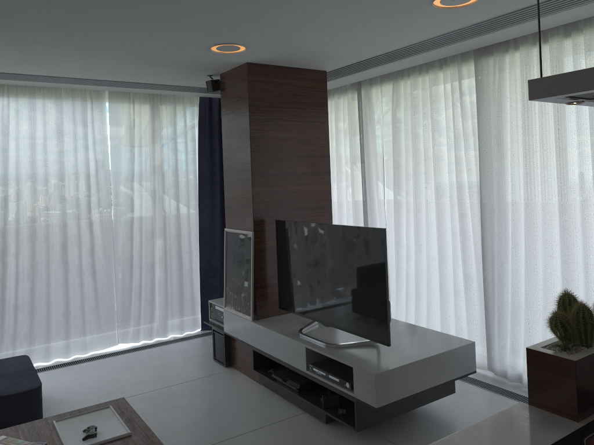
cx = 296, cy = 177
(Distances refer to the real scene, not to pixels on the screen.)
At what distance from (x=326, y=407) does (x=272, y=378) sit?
65 cm

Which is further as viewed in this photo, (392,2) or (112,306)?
(112,306)

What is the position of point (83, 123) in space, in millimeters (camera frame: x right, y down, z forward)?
(-2055, -511, 4927)

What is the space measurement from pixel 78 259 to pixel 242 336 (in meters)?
1.87

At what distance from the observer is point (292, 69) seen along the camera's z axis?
431cm

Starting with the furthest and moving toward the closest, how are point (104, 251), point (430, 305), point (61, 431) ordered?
point (104, 251) → point (430, 305) → point (61, 431)

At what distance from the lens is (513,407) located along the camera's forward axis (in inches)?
71.4

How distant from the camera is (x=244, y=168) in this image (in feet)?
13.6

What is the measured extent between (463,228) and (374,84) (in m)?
1.69

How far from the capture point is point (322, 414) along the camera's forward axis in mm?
3353

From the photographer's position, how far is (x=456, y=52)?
4021 mm

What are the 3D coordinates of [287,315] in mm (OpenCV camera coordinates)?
(-78, 1127, 4158)

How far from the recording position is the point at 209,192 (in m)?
5.67

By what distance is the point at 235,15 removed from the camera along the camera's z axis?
2.93 m

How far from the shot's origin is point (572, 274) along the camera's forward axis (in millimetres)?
3448

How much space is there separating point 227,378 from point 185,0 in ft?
9.79

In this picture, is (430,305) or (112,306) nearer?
(430,305)

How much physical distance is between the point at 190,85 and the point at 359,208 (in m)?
2.09

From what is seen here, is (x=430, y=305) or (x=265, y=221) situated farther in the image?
(x=430, y=305)

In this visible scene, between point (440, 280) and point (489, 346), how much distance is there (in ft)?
2.09

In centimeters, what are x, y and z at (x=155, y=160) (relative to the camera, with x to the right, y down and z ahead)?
(-147, -17, 532)

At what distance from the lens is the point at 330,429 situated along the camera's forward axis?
3270 mm

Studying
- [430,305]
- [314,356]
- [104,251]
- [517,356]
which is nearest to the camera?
[314,356]
